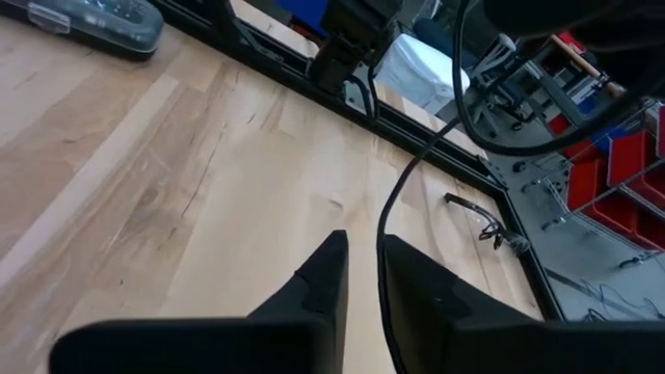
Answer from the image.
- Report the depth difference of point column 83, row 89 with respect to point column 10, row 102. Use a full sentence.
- The depth offset of point column 83, row 89 relative to point column 10, row 102 is 39 mm.
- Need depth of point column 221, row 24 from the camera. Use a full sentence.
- The camera sees point column 221, row 24 at a depth of 404 mm.
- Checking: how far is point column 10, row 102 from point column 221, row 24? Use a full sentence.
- Measured in 3D, the distance from point column 10, row 102 to point column 221, row 24 is 234 mm.
